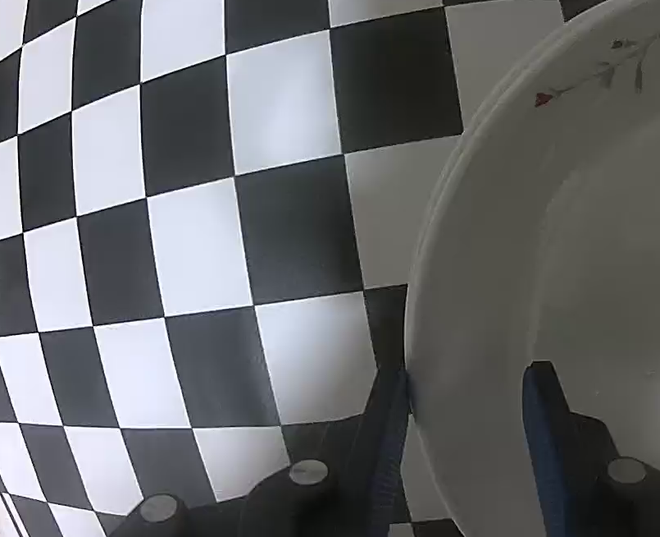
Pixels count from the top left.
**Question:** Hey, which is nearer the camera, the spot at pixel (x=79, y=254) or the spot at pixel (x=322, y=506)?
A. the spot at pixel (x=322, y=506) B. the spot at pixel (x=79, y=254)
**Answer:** A

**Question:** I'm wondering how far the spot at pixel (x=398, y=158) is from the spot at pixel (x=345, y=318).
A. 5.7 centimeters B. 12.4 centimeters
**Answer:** A

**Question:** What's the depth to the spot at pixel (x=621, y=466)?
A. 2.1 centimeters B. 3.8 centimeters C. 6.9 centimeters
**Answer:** C

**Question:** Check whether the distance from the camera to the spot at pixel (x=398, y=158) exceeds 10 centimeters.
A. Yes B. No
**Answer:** A

